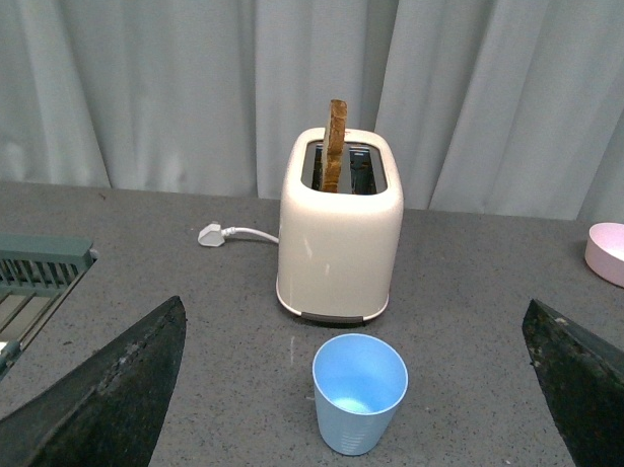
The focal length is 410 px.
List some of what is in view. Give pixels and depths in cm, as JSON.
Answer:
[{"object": "green rack", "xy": [30, 267], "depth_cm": 58.6}, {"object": "white plug", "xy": [214, 234], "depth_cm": 58.6}]

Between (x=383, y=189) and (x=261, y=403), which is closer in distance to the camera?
(x=261, y=403)

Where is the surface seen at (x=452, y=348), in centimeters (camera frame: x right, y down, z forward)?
(15.9, 13.1, 45.5)

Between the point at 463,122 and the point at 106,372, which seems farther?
the point at 463,122

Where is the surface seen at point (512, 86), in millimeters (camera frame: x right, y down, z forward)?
(291, -213, 584)

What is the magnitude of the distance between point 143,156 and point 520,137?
628 millimetres

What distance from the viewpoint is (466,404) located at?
1.300ft

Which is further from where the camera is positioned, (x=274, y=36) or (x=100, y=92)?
(x=100, y=92)

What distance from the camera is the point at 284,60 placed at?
23.42 inches

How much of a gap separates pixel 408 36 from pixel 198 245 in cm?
42.1

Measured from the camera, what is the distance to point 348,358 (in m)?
0.366

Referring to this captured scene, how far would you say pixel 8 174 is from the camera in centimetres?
73.6

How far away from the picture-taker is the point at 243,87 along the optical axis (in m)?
0.631

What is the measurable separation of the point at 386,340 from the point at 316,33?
0.429 m

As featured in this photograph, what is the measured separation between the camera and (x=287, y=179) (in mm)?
425

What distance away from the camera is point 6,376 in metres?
0.399

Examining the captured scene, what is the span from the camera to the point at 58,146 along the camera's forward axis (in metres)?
0.690

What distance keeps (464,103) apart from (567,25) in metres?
0.161
